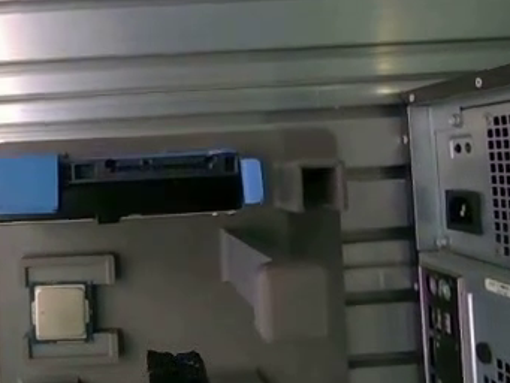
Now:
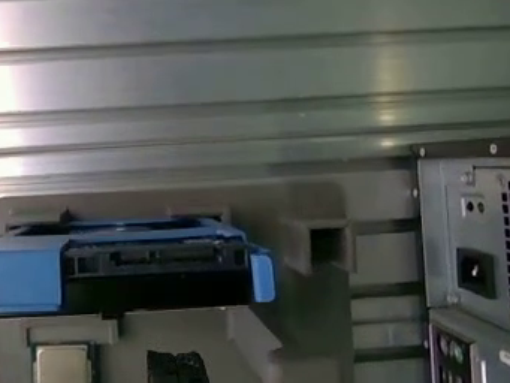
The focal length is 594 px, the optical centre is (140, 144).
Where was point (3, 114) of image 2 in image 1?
[4, 62]
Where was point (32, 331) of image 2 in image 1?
[30, 271]
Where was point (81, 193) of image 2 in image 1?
[79, 139]
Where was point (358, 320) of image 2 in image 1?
[349, 265]
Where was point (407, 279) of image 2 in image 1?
[398, 223]
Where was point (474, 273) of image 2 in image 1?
[462, 212]
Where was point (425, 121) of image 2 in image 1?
[417, 71]
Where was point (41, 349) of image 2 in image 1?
[39, 288]
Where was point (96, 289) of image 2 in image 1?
[92, 195]
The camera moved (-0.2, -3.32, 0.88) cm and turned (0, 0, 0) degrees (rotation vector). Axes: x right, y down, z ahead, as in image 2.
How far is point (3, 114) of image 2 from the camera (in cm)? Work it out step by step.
Same point in image 1: (4, 62)
Lens distortion: small
Without the rotation = (4, 62) rotated by (0, 0, 0) degrees = (4, 62)
Parallax in y = 62 - 114 = -52 px
Pixels from centre = 62 - 144 = -82 px
Depth = (focal length × move down - pixels from centre × move ahead) / parallax = (594 × (-3.32) - (-82) × 0.88) / (-52) = (-1972.08 - (-72.16)) / (-52) = -1899.92 / (-52) = 36.5 cm
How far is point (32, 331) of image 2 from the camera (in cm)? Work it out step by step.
Same point in image 1: (30, 271)
Lens distortion: small
Without the rotation = (30, 271) rotated by (0, 0, 0) degrees = (30, 271)
Parallax in y = 271 - 331 = -60 px
Pixels from centre = 271 - 144 = 127 px
Depth = (focal length × move down - pixels from centre × move ahead) / parallax = (594 × (-3.32) - 127 × 0.88) / (-60) = (-1972.08 - 111.76) / (-60) = -2083.84 / (-60) = 34.7 cm
